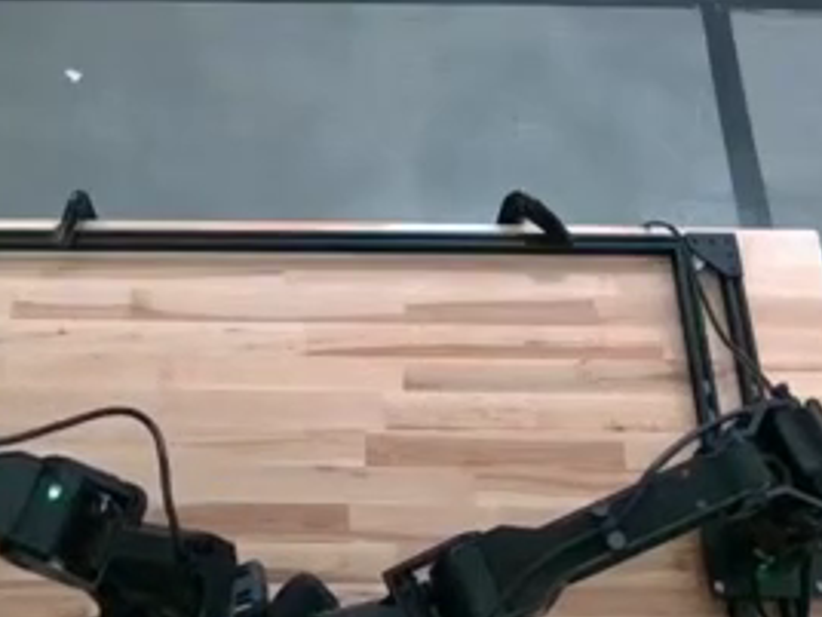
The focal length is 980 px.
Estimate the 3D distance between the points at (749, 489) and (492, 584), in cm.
17.7
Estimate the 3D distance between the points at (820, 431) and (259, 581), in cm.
42.5
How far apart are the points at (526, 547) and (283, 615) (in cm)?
21.6
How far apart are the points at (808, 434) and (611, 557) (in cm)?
17.2
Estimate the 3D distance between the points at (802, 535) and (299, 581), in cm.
46.5
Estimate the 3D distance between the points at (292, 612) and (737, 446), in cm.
35.4
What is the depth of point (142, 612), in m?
0.744
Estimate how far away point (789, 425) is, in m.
0.685
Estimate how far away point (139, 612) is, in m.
0.743
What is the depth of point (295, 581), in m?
0.800
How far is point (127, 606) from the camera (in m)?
0.737
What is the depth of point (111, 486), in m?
0.695
